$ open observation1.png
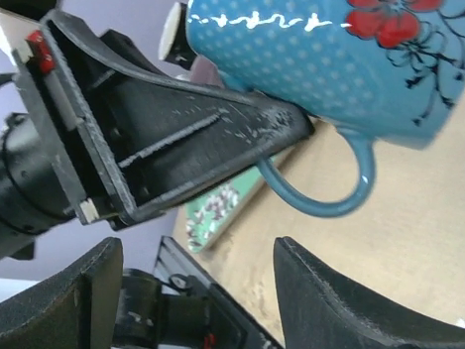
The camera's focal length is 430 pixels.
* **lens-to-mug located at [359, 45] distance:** 14.6 cm
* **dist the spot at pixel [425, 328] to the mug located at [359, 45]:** 10.1 cm
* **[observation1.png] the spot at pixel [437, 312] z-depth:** 27.0 cm
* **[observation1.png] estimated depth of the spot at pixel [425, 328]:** 7.2 cm
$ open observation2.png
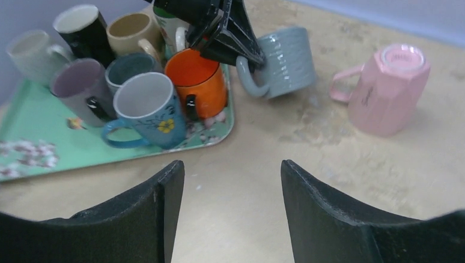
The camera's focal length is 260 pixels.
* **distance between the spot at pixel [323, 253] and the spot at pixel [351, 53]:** 48.9 cm
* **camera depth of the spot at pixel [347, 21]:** 54.3 cm
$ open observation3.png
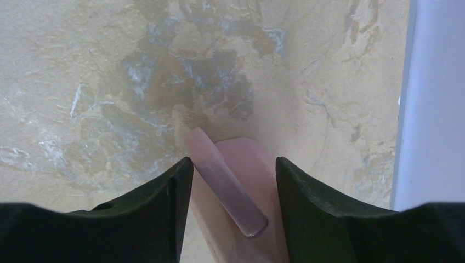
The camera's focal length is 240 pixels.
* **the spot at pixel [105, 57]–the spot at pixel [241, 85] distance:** 9.1 cm
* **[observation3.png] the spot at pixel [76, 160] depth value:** 15.6 cm
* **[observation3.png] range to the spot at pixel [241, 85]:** 18.1 cm
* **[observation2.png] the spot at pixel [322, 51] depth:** 50.4 cm
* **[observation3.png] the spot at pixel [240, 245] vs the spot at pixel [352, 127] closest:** The spot at pixel [240, 245]
